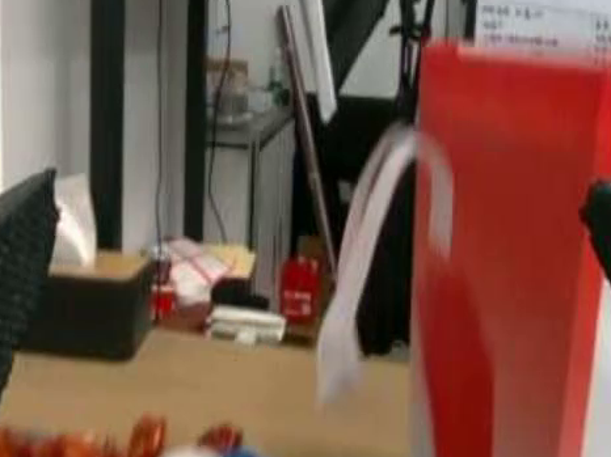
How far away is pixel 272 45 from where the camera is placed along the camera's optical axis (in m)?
2.646

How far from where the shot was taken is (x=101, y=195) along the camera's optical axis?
940 millimetres

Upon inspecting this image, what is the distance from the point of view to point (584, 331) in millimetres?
187

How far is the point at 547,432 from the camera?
19.9 centimetres

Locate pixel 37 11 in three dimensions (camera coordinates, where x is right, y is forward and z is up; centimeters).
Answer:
(-37.7, 85.5, 22.9)

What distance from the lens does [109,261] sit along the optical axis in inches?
31.08

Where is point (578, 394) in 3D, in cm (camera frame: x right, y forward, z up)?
(7.8, 18.9, -3.5)

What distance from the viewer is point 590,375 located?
189mm

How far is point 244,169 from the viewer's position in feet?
6.068

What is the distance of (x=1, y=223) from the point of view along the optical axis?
9.6cm

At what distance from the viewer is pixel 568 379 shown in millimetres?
189

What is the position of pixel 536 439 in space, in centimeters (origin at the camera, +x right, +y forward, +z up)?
(7.0, 20.3, -4.8)
